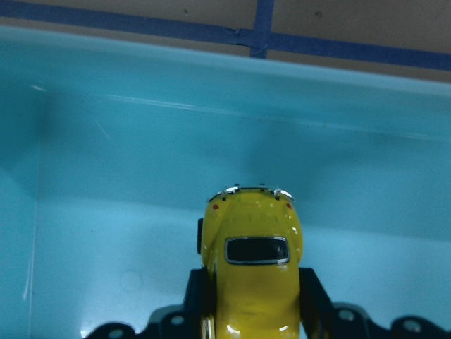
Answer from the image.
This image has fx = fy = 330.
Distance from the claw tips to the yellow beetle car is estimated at 1.3in.
